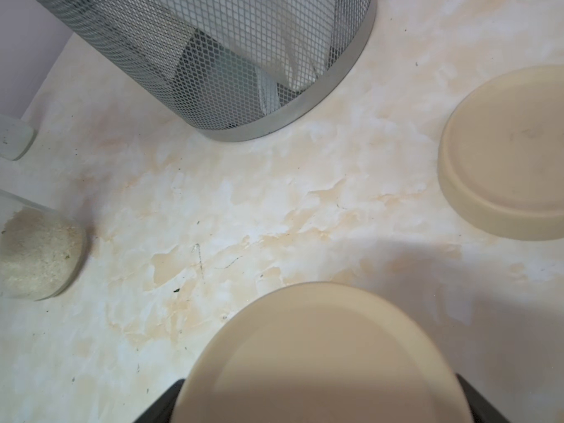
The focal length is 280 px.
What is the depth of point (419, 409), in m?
0.07
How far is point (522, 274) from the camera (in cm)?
13.5
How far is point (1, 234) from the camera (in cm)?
22.7
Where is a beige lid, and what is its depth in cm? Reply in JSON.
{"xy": [322, 398], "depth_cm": 7.1}
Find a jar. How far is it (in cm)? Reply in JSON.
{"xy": [8, 245], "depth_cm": 23.2}
